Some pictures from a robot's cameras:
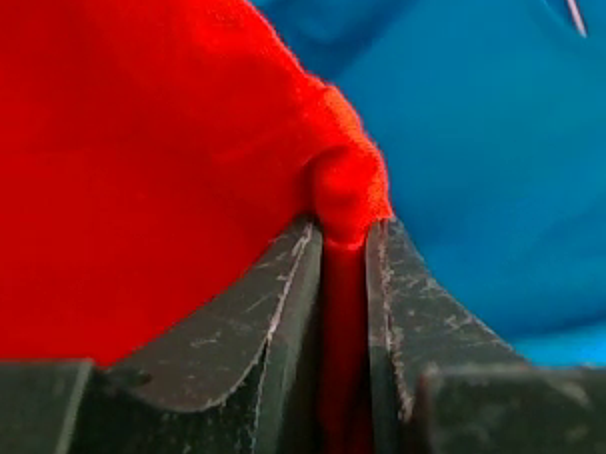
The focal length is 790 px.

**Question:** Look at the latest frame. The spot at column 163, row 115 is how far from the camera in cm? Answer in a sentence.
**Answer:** Measured from the camera, the spot at column 163, row 115 is 15.7 centimeters away.

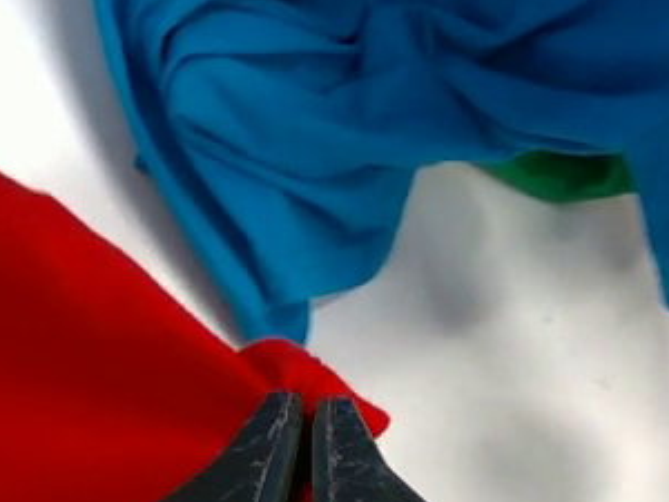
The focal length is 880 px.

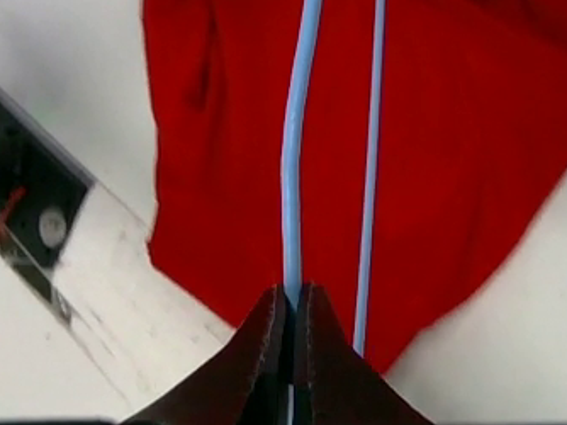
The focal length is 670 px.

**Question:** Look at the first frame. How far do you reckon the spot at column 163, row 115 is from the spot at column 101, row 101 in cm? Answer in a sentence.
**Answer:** The distance from the spot at column 163, row 115 to the spot at column 101, row 101 is 2.0 centimeters.

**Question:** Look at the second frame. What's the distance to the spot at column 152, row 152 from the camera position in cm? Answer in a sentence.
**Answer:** The range from the camera to the spot at column 152, row 152 is 32.5 centimeters.

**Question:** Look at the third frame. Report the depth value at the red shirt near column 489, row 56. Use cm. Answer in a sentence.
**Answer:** Measured from the camera, the red shirt near column 489, row 56 is 30.5 centimeters away.

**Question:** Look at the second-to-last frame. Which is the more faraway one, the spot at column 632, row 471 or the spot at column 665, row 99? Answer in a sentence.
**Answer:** Of the spot at column 632, row 471 and the spot at column 665, row 99, the camera is farther from the spot at column 632, row 471.

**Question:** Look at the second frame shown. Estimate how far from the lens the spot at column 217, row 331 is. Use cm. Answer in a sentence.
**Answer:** Measured from the camera, the spot at column 217, row 331 is 33.2 centimeters away.

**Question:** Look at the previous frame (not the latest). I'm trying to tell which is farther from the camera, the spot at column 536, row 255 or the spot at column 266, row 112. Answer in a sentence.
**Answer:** Comparing how far the spot at column 536, row 255 and the spot at column 266, row 112 are from the camera, the farther is the spot at column 536, row 255.

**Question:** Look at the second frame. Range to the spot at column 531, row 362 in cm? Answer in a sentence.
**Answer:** The distance from the camera to the spot at column 531, row 362 is 42.0 centimeters.

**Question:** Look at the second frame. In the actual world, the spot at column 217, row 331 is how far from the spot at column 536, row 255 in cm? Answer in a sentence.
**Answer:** The actual distance between the spot at column 217, row 331 and the spot at column 536, row 255 is close to 19.7 centimeters.

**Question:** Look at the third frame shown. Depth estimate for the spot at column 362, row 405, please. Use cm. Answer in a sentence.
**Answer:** The z-distance from the camera to the spot at column 362, row 405 is 8.2 centimeters.

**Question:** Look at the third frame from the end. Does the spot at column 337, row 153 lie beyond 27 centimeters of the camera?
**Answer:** no

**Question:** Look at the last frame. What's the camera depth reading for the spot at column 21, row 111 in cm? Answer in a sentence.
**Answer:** The spot at column 21, row 111 has a depth from the camera of 55.4 centimeters.

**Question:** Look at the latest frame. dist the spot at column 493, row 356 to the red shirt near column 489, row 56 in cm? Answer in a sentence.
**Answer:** A straight line from the spot at column 493, row 356 to the red shirt near column 489, row 56 would be 13.7 centimeters long.

